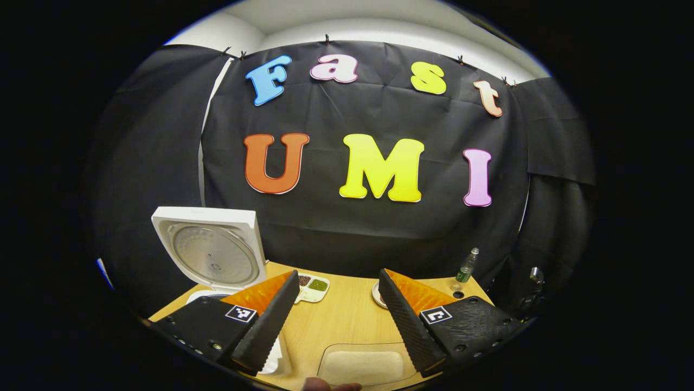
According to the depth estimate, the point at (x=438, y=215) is sixty-five centimetres from the camera.
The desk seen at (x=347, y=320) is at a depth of thirty-nine centimetres.
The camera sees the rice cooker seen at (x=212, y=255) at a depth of twenty-five centimetres.
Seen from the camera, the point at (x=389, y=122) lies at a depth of sixty-four centimetres.
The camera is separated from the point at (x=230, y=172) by sixty-nine centimetres.
